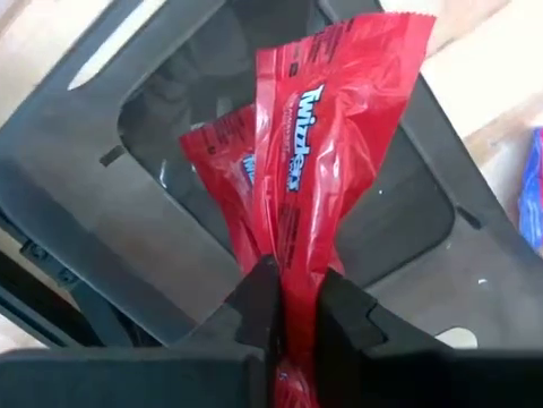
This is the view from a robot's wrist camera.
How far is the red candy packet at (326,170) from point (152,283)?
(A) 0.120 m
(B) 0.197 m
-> B
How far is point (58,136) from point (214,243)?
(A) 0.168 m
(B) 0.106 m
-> B
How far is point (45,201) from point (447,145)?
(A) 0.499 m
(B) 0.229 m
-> B
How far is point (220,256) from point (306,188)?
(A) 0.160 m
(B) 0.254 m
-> A
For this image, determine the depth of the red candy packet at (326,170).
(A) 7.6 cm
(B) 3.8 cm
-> A
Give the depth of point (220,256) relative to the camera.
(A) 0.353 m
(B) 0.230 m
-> B
